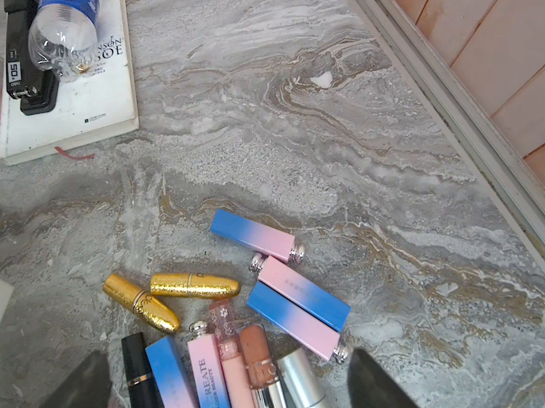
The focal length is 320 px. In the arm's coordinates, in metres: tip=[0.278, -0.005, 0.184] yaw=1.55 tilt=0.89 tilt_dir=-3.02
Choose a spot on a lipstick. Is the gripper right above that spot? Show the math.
Lipstick: at (262, 370)
Going straight down, the gripper lands at: (267, 349)
Error right in the picture ≈ -0.004 m
Error up in the picture ≈ -0.013 m
Picture right, in the arm's axes = (cos(yaw), sin(yaw)) = (cos(1.55), sin(1.55)) = (0.021, 1.000)
Picture up, in the arm's axes = (-sin(yaw), cos(yaw)) = (-1.000, 0.021)
Move = error right × picture right + error up × picture up = -0.004 × (0.021, 1.000) + (-0.013) × (-1.000, 0.021) = (0.013, -0.004) m
Target = tip + move = (0.278, -0.005) + (0.013, -0.004) = (0.291, -0.009) m
Distance to move = √(0.013² + (-0.004)²) = 0.014 m
Lined up (within 0.02 m)? 0.014 < 0.02, so yes
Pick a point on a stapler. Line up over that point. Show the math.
Stapler: at (32, 86)
Going straight down, the gripper lands at: (267, 349)
Error right in the picture ≈ -0.229 m
Error up in the picture ≈ 0.225 m
Picture right, in the arm's axes = (cos(yaw), sin(yaw)) = (cos(1.55), sin(1.55)) = (0.021, 1.000)
Picture up, in the arm's axes = (-sin(yaw), cos(yaw)) = (-1.000, 0.021)
Move = error right × picture right + error up × picture up = -0.229 × (0.021, 1.000) + 0.225 × (-1.000, 0.021) = (-0.230, -0.224) m
Target = tip + move = (0.278, -0.005) + (-0.230, -0.224) = (0.048, -0.229) m
Distance to move = √((-0.230)² + (-0.224)²) = 0.321 m
Lined up before moving (within 0.02 m)? 0.321 ≥ 0.02, so no
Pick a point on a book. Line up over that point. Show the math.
Book: at (93, 114)
Going straight down, the gripper lands at: (267, 349)
Error right in the picture ≈ -0.174 m
Error up in the picture ≈ 0.207 m
Picture right, in the arm's axes = (cos(yaw), sin(yaw)) = (cos(1.55), sin(1.55)) = (0.021, 1.000)
Picture up, in the arm's axes = (-sin(yaw), cos(yaw)) = (-1.000, 0.021)
Move = error right × picture right + error up × picture up = -0.174 × (0.021, 1.000) + 0.207 × (-1.000, 0.021) = (-0.211, -0.170) m
Target = tip + move = (0.278, -0.005) + (-0.211, -0.170) = (0.067, -0.175) m
Distance to move = √((-0.211)² + (-0.170)²) = 0.271 m
Lined up before moving (within 0.02 m)? 0.271 ≥ 0.02, so no
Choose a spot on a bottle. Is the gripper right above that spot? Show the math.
Bottle: at (61, 37)
Going straight down, the gripper lands at: (267, 349)
Error right in the picture ≈ -0.186 m
Error up in the picture ≈ 0.256 m
Picture right, in the arm's axes = (cos(yaw), sin(yaw)) = (cos(1.55), sin(1.55)) = (0.021, 1.000)
Picture up, in the arm's axes = (-sin(yaw), cos(yaw)) = (-1.000, 0.021)
Move = error right × picture right + error up × picture up = -0.186 × (0.021, 1.000) + 0.256 × (-1.000, 0.021) = (-0.260, -0.181) m
Target = tip + move = (0.278, -0.005) + (-0.260, -0.181) = (0.018, -0.186) m
Distance to move = √((-0.260)² + (-0.181)²) = 0.317 m
Lined up (within 0.02 m)? 0.317 ≥ 0.02, so no
